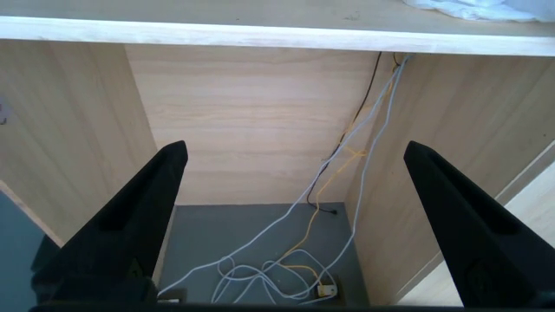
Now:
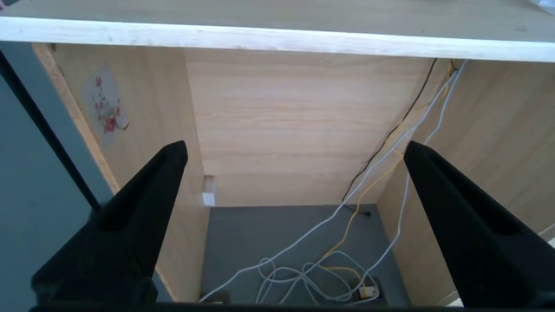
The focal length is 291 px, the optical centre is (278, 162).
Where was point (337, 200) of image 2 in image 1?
[302, 198]
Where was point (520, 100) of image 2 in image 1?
[448, 95]
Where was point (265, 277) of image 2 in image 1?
[223, 275]
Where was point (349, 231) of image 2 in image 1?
[312, 230]
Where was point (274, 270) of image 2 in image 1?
[233, 268]
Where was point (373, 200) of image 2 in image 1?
[340, 199]
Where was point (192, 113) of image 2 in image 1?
[140, 110]
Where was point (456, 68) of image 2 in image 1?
[398, 64]
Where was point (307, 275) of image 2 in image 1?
[266, 273]
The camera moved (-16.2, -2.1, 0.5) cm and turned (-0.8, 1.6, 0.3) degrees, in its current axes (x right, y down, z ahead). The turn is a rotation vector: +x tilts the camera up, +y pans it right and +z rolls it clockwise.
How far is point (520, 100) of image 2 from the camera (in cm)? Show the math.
In image 1: (448, 95)
Lens distortion: small
Without the rotation = (448, 95) rotated by (0.8, -1.6, -0.3) degrees = (437, 91)
Disparity in x = 437 − 520 = -83 px
Pixels from centre = 437 − 278 = 159 px
Depth = (focal length × move right − pixels from centre × move ahead) ÷ disparity = (291 × (-16.2) − 159 × 0.5) ÷ (-83) = (-4714.2 − 79.5) ÷ (-83) = -4793.7 ÷ (-83) = 57.8 cm
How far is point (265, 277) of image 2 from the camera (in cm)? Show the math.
In image 1: (223, 275)
Lens distortion: small
Without the rotation = (223, 275) rotated by (0.8, -1.6, -0.3) degrees = (215, 271)
Disparity in x = 215 − 265 = -50 px
Pixels from centre = 215 − 278 = -63 px
Depth = (focal length × move right − pixels from centre × move ahead) ÷ disparity = (291 × (-16.2) − (-63) × 0.5) ÷ (-50) = (-4714.2 − (-31.5)) ÷ (-50) = -4682.7 ÷ (-50) = 93.7 cm
